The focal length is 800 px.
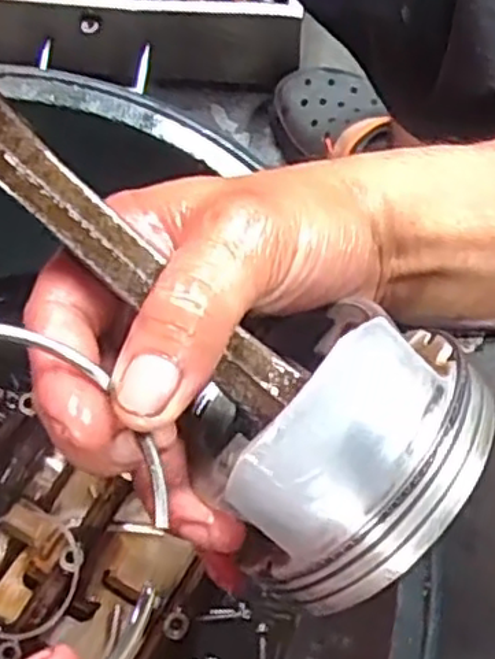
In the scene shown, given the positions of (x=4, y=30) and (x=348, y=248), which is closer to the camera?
(x=348, y=248)

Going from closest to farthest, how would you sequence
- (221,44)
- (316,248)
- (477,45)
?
(316,248), (477,45), (221,44)

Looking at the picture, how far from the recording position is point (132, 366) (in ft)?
0.66

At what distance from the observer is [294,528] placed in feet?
0.62

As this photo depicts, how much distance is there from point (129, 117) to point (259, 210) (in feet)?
1.08

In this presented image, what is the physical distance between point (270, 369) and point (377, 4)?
0.26 meters

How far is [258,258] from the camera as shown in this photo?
8.30 inches

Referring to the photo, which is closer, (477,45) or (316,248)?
(316,248)

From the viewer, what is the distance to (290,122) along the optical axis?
758mm

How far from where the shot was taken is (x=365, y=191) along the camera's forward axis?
25.6 cm

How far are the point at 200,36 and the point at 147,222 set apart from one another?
1.865ft

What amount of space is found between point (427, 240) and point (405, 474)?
97mm

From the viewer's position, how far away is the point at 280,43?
0.74 meters

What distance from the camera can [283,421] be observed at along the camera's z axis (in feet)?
0.59

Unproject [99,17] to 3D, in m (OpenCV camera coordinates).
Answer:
(-0.137, -0.290, 0.732)

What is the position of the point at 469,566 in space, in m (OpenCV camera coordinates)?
(0.186, 0.197, 0.674)

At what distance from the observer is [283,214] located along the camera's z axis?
0.725 ft

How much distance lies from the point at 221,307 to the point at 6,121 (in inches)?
2.85

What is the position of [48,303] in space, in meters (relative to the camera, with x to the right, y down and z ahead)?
(-0.054, -0.007, 0.220)

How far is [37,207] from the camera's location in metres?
0.21

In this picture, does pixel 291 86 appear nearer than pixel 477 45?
No

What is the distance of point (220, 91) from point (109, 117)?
0.32m

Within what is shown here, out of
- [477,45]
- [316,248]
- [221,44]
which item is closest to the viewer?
[316,248]
